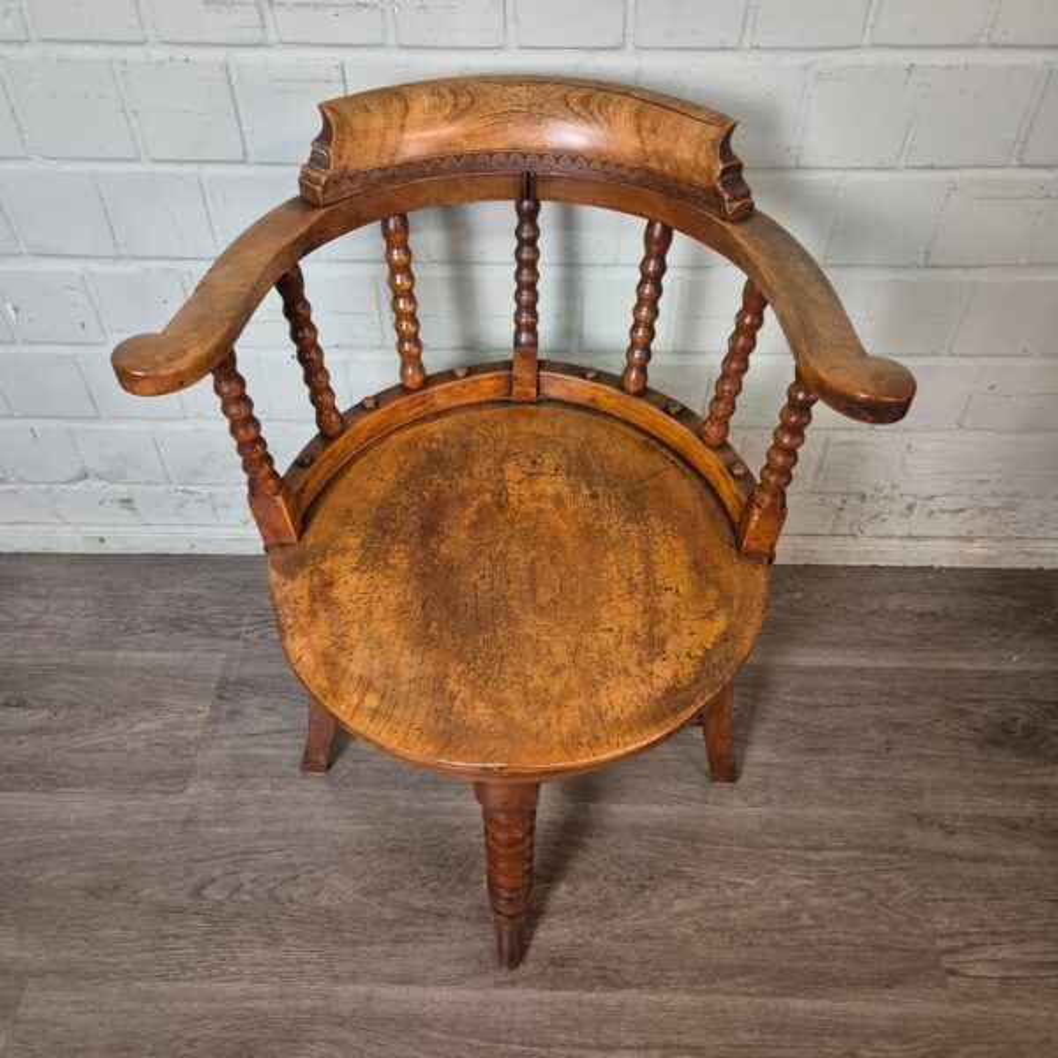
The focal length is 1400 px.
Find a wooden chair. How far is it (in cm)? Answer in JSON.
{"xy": [522, 466], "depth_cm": 132.6}
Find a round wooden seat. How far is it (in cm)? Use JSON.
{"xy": [517, 593], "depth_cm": 121.7}
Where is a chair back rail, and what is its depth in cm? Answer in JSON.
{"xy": [524, 170], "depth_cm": 127.1}
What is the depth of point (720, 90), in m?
1.332
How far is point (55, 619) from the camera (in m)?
1.732
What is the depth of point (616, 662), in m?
1.170
